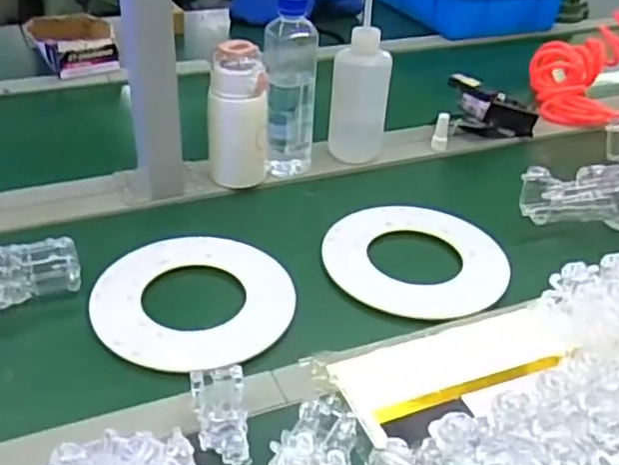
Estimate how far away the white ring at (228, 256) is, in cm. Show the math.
Endpoints: (90, 322), (294, 287)
Actual span ≈ 20.5 cm
Apparent span = √((294 − 90)² + (322 − 287)²) = 207 px
Focal length ≈ 670 px
Distance from the camera = focal length × actual span ÷ apparent span = 670 × 20.5 ÷ 207 = 66.4 cm
